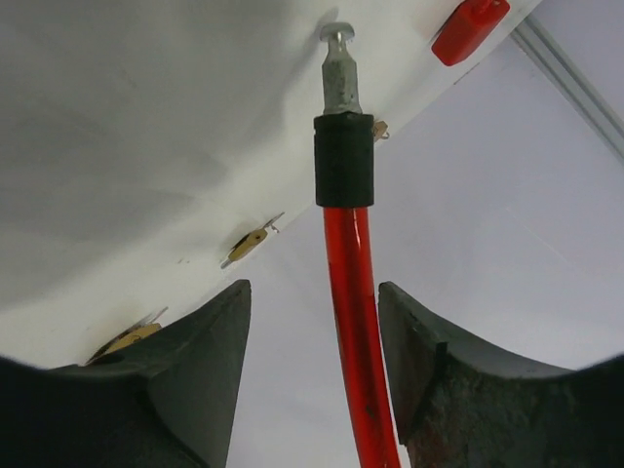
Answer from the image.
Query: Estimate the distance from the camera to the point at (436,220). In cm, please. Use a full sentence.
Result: The point at (436,220) is at a depth of 68.2 centimetres.
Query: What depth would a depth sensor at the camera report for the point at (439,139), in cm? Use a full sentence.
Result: Relative to the camera, the point at (439,139) sits at a depth of 68.7 centimetres.
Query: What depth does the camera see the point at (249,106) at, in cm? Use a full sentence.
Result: The point at (249,106) is at a depth of 11.8 centimetres.
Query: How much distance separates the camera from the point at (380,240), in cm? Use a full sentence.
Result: The point at (380,240) is at a depth of 67.8 centimetres.
